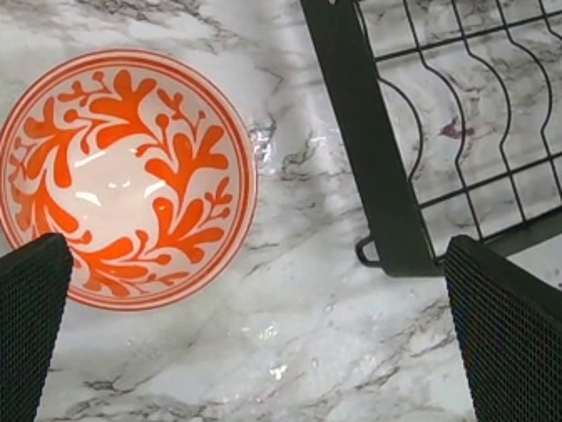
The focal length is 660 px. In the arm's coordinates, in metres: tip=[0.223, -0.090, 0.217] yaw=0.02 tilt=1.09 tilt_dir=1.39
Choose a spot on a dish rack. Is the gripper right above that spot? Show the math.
Dish rack: at (499, 109)
Going straight down, the gripper lands at: (140, 269)
Offset right in the image ≈ 0.241 m
Offset up in the image ≈ 0.109 m
Image right, in the arm's axes = (cos(yaw), sin(yaw)) = (cos(0.02), sin(0.02)) = (1.000, 0.020)
Image up, in the arm's axes = (-sin(yaw), cos(yaw)) = (-0.020, 1.000)
Move = offset right * image right + offset up * image up = 0.241 * (1.000, 0.020) + 0.109 * (-0.020, 1.000) = (0.239, 0.114) m
Target = tip + move = (0.223, -0.090) + (0.239, 0.114) = (0.462, 0.024) m
Distance to move = sqrt(0.239^2 + 0.114^2) = 0.265 m
Lined up (within 0.02 m)? 0.265 >= 0.02, so no
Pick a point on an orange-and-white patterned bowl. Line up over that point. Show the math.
Orange-and-white patterned bowl: at (122, 151)
Going straight down, the gripper lands at: (140, 269)
Offset right in the image ≈ -0.008 m
Offset up in the image ≈ 0.059 m
Image right, in the arm's axes = (cos(yaw), sin(yaw)) = (cos(0.02), sin(0.02)) = (1.000, 0.020)
Image up, in the arm's axes = (-sin(yaw), cos(yaw)) = (-0.020, 1.000)
Move = offset right * image right + offset up * image up = -0.008 * (1.000, 0.020) + 0.059 * (-0.020, 1.000) = (-0.009, 0.059) m
Target = tip + move = (0.223, -0.090) + (-0.009, 0.059) = (0.214, -0.031) m
Distance to move = sqrt((-0.009)^2 + 0.059^2) = 0.060 m
Lined up before the move (within 0.02 m)? 0.060 >= 0.02, so no
